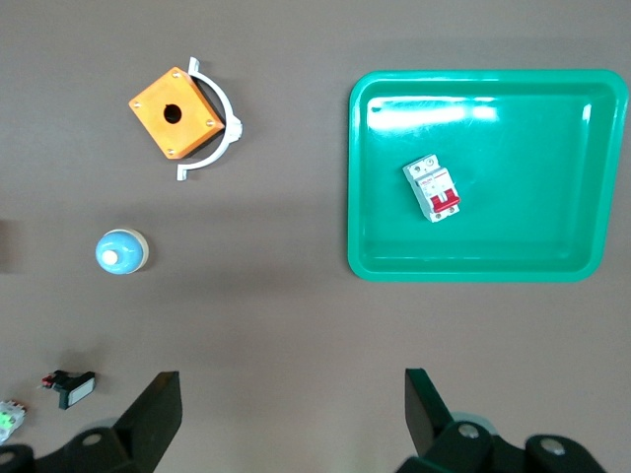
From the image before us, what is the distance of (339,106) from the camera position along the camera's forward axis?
1.594 ft

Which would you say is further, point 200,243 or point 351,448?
point 351,448

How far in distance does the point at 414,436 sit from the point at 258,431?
20.93 inches

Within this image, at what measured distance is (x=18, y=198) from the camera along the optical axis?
521 millimetres

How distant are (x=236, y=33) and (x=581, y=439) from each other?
76.8cm

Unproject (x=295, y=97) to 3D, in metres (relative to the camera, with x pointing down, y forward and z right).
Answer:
(-0.179, 0.484, -0.029)

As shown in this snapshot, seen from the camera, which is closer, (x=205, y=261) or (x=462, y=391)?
(x=205, y=261)

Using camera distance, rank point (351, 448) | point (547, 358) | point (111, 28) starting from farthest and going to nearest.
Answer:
point (351, 448) > point (547, 358) > point (111, 28)

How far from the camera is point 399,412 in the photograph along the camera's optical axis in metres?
0.581

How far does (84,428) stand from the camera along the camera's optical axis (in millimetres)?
600

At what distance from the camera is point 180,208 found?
0.519 meters

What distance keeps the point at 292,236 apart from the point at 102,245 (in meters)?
0.250

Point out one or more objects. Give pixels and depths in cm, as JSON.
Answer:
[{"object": "green tray", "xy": [592, 266], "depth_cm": 49.5}]

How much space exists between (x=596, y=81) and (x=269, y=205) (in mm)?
428

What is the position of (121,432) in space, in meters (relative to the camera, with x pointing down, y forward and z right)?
(0.058, 0.113, -0.058)

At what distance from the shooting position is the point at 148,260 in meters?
0.536

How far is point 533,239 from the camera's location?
518mm

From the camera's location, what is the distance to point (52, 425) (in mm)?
600
